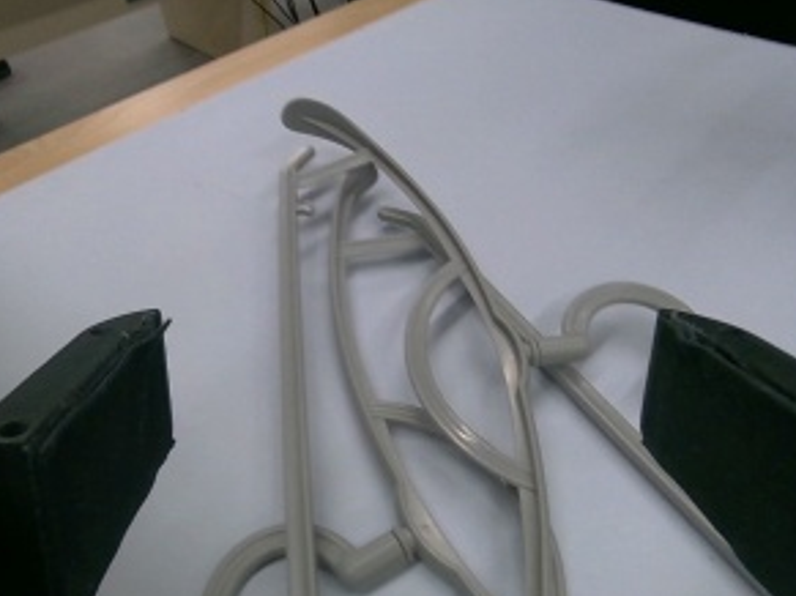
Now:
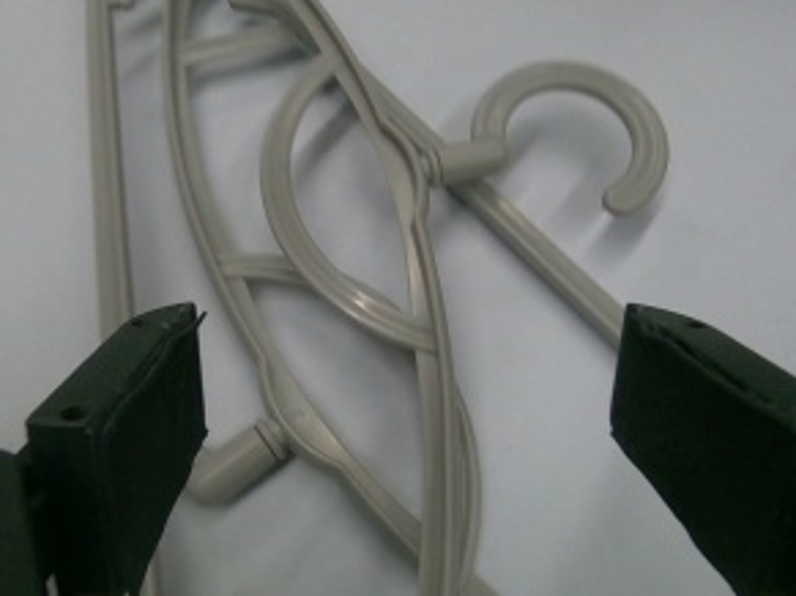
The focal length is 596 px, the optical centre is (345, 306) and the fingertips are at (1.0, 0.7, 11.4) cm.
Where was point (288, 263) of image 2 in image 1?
[419, 407]
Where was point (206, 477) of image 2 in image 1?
[353, 566]
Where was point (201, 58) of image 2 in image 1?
[355, 252]
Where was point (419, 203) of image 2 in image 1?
[523, 376]
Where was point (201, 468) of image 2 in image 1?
[347, 558]
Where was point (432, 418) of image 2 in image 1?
[531, 541]
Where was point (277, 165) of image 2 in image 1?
[417, 330]
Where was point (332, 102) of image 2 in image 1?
[451, 295]
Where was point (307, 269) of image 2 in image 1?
[432, 408]
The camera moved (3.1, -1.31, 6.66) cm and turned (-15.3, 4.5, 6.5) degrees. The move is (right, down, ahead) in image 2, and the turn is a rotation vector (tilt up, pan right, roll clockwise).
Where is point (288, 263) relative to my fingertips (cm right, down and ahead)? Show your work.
In image 1: (419, 407)
Lens distortion: small
With the camera's turn undone = (419, 407) rotated by (15.3, -4.5, -6.5) degrees = (373, 241)
Disparity in x = 373 - 288 = 85 px
Pixels from centre = 373 - 345 = 28 px
Depth = (focal length * move right - pixels from centre * move ahead) / disparity = (596 * 3.1 - 28 * 6.66) / 85 = (1847.6 - 186.48) / 85 = 1661.12 / 85 = 19.5 cm
Right of the camera = (x - centre x) * depth / focal length = (288 - 345) * 19.5 / 596 = -1.9 cm
Down from the camera = (y - centre y) * depth / focal length = (263 - 306) * 19.5 / 596 = -1.4 cm
Offset = (right, down, depth) - fingertips = (-1.9, -1.4, 19.5) - (1.0, 0.7, 11.4) = (-2.9, -2.1, 8.1) cm
Between the fingers? no
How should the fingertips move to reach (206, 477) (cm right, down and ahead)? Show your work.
In image 1: (353, 566)
Lens distortion: small
With the camera's turn undone = (353, 566) rotated by (15.3, -4.5, -6.5) degrees = (326, 393)
Disparity in x = 326 - 206 = 120 px
Pixels from centre = 326 - 345 = -19 px
Depth = (focal length * move right - pixels from centre * move ahead) / disparity = (596 * 3.1 - (-19) * 6.66) / 120 = (1847.6 - (-126.54)) / 120 = 1974.14 / 120 = 16.5 cm
Right of the camera = (x - centre x) * depth / focal length = (206 - 345) * 16.5 / 596 = -3.8 cm
Down from the camera = (y - centre y) * depth / focal length = (477 - 306) * 16.5 / 596 = 4.7 cm
Offset = (right, down, depth) - fingertips = (-3.8, 4.7, 16.5) - (1.0, 0.7, 11.4) = (-4.8, 4.0, 5.1) cm
Between the fingers? no
